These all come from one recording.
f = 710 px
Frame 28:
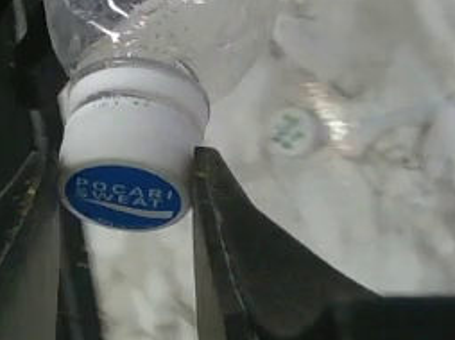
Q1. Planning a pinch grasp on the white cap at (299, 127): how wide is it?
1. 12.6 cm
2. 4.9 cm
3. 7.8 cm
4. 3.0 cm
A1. 4

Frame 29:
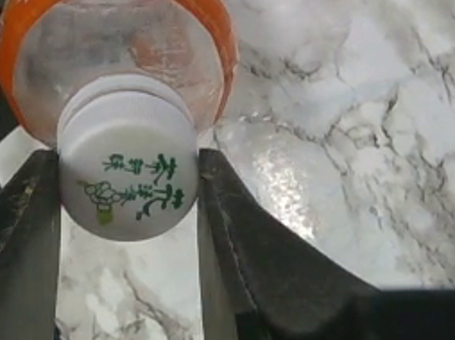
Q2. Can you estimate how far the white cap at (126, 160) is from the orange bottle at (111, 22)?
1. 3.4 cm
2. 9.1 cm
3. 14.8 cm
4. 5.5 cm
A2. 4

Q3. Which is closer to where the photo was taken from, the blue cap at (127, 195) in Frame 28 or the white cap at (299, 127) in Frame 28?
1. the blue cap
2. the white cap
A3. 1

